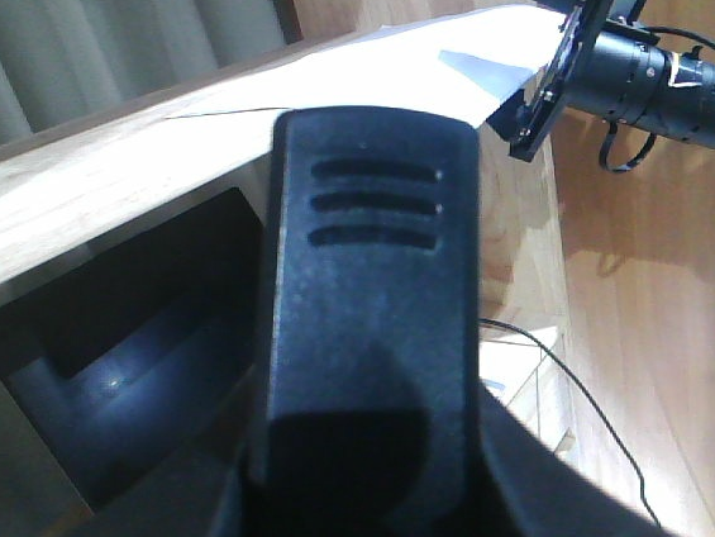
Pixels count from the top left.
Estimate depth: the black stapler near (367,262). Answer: Around 8.8 cm.
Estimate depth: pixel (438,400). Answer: Around 8.0 cm.
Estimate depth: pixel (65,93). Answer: Around 64.1 cm.
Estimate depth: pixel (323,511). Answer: Around 7.2 cm.
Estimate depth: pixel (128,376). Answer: Around 61.2 cm.
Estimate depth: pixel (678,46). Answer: Around 50.1 cm.
